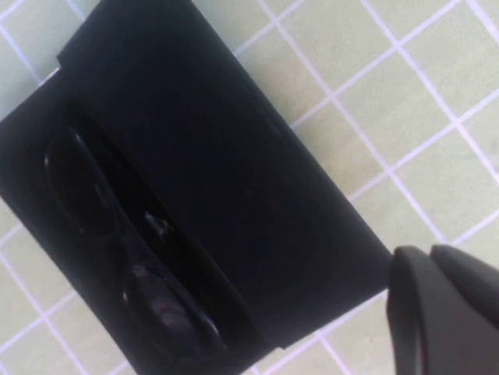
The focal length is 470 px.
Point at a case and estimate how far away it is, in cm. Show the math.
Position in the image: (235, 173)
Opposite edges: (59, 54), (289, 346)
Apparent size = √((289 − 59)² + (346 − 54)²) = 372 px
Actual size ≈ 16.8 cm
Depth = focal length × actual size ÷ apparent size = 470 × 16.8 ÷ 372 = 21.2 cm
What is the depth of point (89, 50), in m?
0.212
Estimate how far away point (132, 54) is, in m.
0.205
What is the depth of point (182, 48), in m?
0.195
